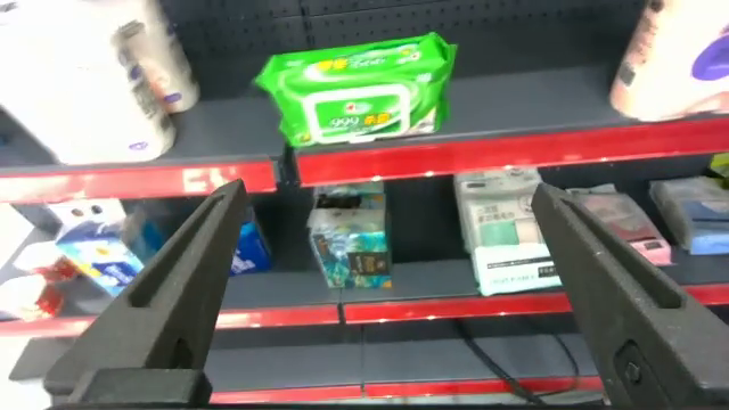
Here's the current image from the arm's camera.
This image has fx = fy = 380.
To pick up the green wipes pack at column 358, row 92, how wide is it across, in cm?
That'd be about 10.8 cm.

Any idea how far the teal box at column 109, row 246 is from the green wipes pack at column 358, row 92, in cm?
Estimated: 59.4 cm.

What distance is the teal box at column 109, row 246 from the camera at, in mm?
About 702 mm.

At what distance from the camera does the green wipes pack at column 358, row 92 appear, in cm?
Somewhere near 40.3 cm.

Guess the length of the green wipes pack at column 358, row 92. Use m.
Somewhere around 0.188 m.

